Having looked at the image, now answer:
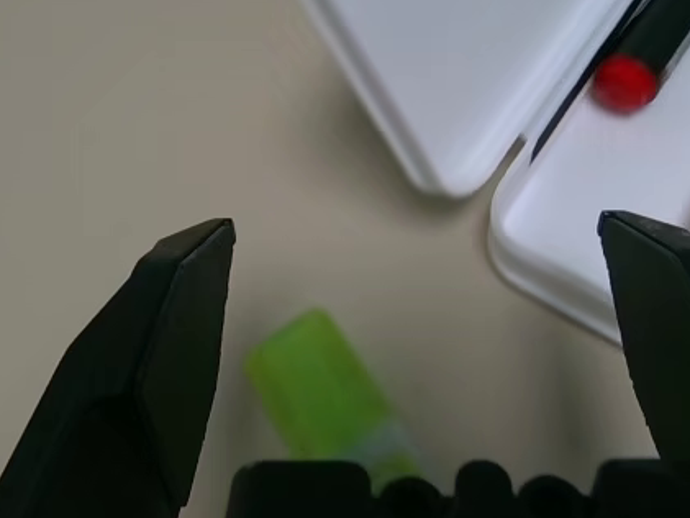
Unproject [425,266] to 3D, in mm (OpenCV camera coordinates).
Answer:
(22, 2, 172)

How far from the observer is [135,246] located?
0.19 metres

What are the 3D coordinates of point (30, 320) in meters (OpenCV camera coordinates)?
(-0.086, 0.017, 0.181)

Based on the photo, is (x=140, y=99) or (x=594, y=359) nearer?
(x=594, y=359)

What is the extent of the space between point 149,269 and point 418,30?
0.270 ft

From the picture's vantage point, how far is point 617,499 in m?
0.06

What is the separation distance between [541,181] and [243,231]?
85 millimetres

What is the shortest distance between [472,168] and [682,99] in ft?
0.23

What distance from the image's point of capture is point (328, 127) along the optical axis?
19.5cm

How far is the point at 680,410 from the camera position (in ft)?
0.29

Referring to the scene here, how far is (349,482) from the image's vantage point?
65mm

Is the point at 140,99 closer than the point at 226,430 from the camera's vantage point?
No

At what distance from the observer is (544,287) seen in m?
0.16

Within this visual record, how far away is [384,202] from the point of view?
18.1 centimetres

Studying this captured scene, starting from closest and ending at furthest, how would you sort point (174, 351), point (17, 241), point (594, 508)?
point (594, 508) → point (174, 351) → point (17, 241)

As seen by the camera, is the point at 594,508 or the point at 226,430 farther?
the point at 226,430

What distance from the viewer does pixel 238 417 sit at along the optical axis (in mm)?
161

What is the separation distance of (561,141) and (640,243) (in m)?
0.09

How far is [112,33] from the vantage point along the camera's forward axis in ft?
0.74

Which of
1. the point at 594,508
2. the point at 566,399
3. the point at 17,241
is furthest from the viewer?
the point at 17,241

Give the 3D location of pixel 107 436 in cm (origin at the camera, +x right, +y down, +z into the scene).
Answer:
(-2.9, 2.2, 8.2)

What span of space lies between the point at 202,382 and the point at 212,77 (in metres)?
0.13
